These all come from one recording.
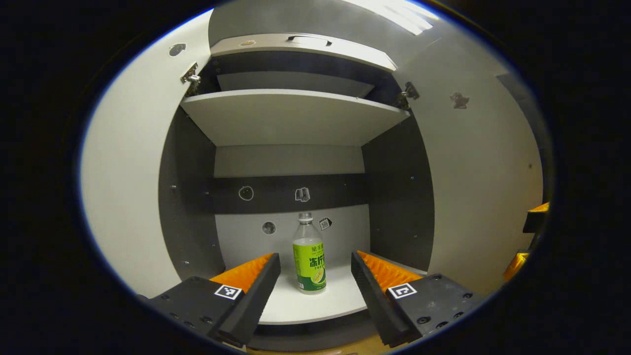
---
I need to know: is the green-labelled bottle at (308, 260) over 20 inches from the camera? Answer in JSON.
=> {"estimate": false}
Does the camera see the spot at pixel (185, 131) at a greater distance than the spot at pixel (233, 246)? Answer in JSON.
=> {"estimate": false}
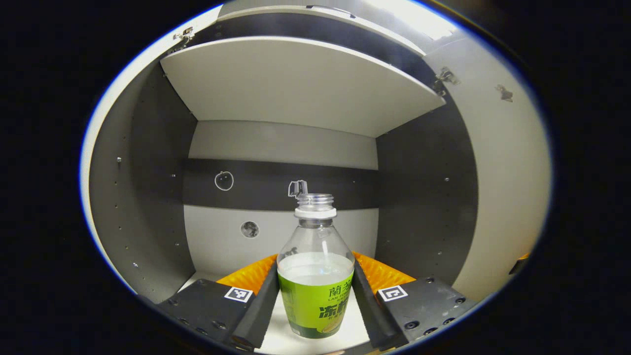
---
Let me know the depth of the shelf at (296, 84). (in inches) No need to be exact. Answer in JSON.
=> {"estimate_in": 8}
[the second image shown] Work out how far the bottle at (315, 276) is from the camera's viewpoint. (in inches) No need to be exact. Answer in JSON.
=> {"estimate_in": 4}
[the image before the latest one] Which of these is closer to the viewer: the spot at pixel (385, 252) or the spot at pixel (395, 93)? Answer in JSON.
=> {"estimate": "spot at pixel (395, 93)"}
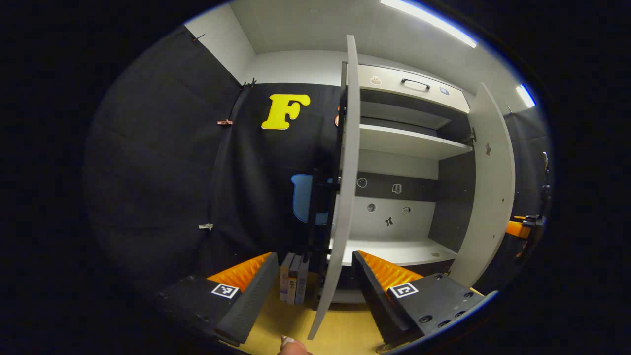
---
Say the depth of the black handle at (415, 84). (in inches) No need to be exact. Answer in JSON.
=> {"estimate_in": 15}
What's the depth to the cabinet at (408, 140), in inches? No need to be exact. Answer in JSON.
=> {"estimate_in": 18}
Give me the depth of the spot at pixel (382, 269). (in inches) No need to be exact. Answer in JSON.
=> {"estimate_in": 4}
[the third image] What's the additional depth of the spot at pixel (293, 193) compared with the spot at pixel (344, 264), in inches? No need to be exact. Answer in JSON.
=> {"estimate_in": 17}
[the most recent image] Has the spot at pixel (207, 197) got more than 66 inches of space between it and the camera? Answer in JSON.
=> {"estimate": false}
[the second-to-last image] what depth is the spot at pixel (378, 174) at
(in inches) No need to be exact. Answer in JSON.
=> {"estimate_in": 16}
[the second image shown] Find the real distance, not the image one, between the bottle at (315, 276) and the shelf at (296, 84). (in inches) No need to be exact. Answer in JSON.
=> {"estimate_in": 11}
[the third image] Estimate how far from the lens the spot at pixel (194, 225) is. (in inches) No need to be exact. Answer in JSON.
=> {"estimate_in": 24}
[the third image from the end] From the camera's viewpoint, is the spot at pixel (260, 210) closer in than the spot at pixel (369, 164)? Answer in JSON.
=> {"estimate": true}
